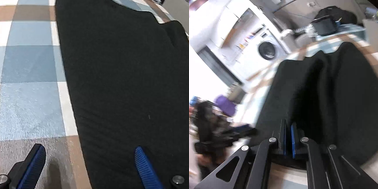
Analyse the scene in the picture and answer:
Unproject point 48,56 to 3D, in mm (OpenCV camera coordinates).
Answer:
(-61, -50, 209)

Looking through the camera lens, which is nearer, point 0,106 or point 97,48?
point 0,106

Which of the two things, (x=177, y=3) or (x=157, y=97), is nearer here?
(x=157, y=97)

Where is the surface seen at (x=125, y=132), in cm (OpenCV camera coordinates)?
(3.4, 4.0, 17.2)

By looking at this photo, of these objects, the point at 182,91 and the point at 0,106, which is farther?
the point at 182,91

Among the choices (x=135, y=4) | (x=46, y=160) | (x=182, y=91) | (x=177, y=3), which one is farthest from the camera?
(x=177, y=3)

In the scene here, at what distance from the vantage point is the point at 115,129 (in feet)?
0.56

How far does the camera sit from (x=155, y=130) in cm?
18.7

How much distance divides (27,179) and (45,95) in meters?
0.11

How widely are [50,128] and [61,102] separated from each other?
0.03 m

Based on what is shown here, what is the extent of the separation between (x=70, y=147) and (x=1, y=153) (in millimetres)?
67

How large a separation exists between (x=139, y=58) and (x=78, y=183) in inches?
8.02

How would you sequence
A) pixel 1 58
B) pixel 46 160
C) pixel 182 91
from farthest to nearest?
pixel 182 91 → pixel 1 58 → pixel 46 160

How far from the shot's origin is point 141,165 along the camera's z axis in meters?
0.10

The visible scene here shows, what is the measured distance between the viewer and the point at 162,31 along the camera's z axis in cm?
33.5

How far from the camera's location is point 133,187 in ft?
0.45

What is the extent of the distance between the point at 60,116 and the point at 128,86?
3.77 inches

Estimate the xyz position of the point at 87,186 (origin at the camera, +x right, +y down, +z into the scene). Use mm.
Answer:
(-6, 85, 135)

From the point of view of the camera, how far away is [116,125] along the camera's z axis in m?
0.17

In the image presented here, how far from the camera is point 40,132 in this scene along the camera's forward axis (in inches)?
5.90

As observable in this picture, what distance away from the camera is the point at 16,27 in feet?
0.74

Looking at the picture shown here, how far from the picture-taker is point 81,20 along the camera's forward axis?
0.868 feet

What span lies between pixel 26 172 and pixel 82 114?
0.10 meters
